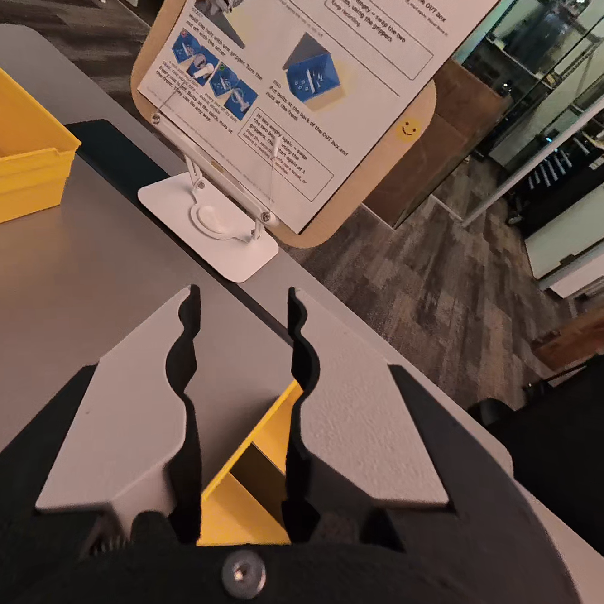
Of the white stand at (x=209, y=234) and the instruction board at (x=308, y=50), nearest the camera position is the instruction board.
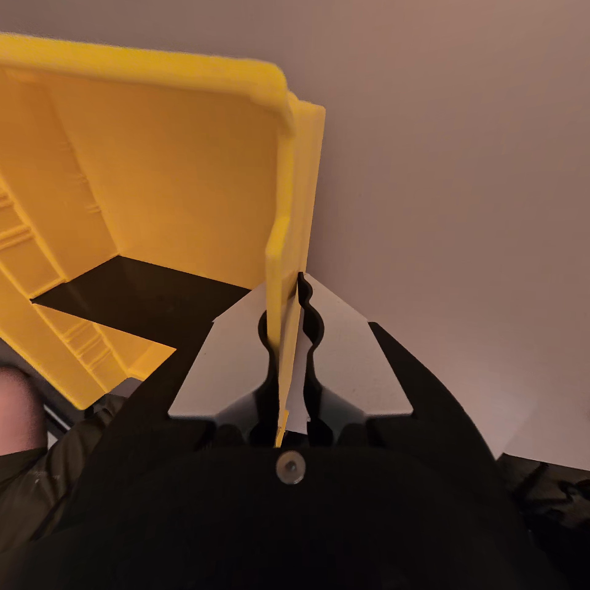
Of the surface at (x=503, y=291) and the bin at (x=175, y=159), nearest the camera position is the bin at (x=175, y=159).
